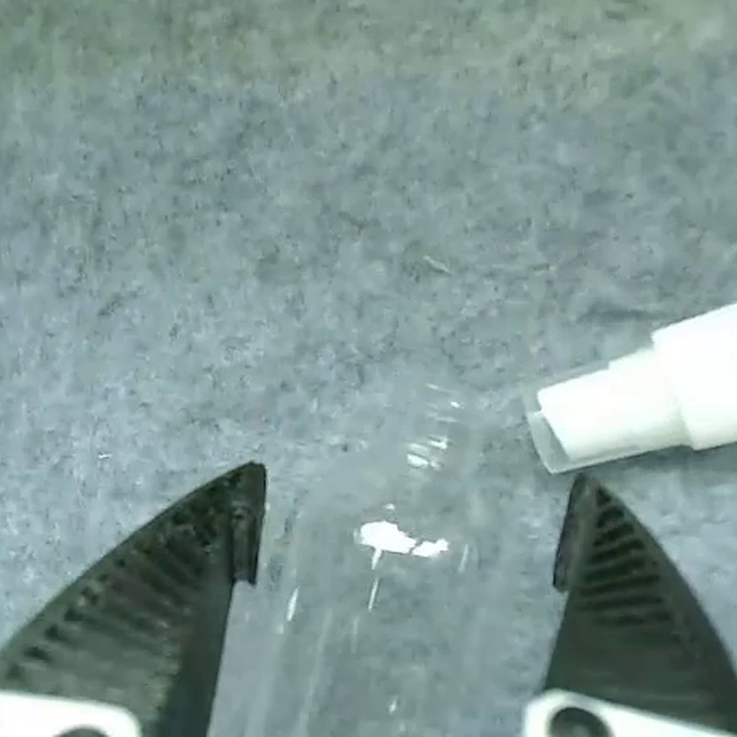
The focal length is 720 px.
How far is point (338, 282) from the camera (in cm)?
16.0
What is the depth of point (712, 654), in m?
0.087
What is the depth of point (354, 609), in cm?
15.6
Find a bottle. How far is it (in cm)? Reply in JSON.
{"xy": [375, 647], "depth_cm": 15.4}
